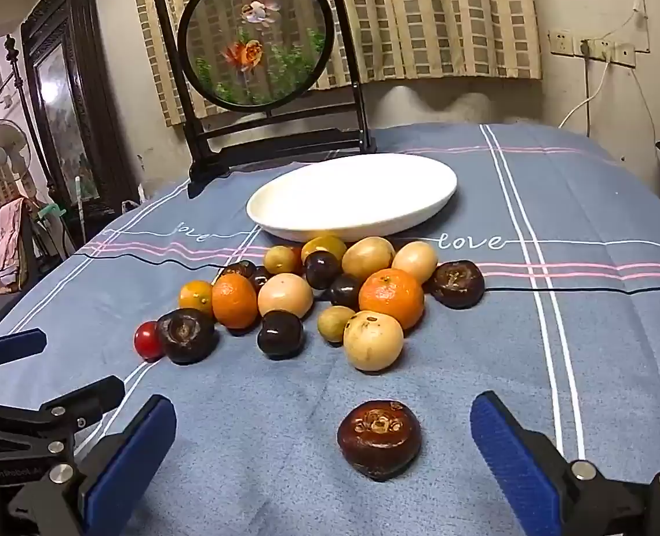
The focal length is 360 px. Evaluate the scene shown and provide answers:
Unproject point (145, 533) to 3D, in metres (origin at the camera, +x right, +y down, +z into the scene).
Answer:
(-0.101, 0.142, 0.133)

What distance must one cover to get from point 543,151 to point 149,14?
1524 mm

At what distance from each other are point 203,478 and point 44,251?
3.042 metres

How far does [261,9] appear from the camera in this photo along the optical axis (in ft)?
1.650

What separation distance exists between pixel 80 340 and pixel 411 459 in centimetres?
35.1

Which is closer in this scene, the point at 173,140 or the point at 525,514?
the point at 525,514

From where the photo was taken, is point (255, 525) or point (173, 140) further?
point (173, 140)

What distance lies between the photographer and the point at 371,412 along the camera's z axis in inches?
6.71

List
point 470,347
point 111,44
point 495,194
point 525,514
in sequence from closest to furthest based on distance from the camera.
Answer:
point 525,514
point 470,347
point 495,194
point 111,44

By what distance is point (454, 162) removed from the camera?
50.2 cm

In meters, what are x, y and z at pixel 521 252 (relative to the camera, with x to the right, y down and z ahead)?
(0.174, -0.017, 0.291)

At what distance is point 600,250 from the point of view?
0.853ft

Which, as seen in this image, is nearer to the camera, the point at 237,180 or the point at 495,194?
the point at 495,194

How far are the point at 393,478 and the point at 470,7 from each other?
1112 mm

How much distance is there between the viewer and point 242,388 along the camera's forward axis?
0.225m

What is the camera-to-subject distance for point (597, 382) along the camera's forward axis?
16.4 cm

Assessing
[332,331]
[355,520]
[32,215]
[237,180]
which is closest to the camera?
[355,520]

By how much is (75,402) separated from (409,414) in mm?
169

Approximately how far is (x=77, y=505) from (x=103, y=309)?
0.370 meters

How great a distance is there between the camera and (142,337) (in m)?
0.266

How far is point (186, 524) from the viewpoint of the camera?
140 mm

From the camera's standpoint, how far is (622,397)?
0.148 metres

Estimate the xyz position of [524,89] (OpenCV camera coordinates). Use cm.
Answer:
(64.8, -61.3, 96.0)
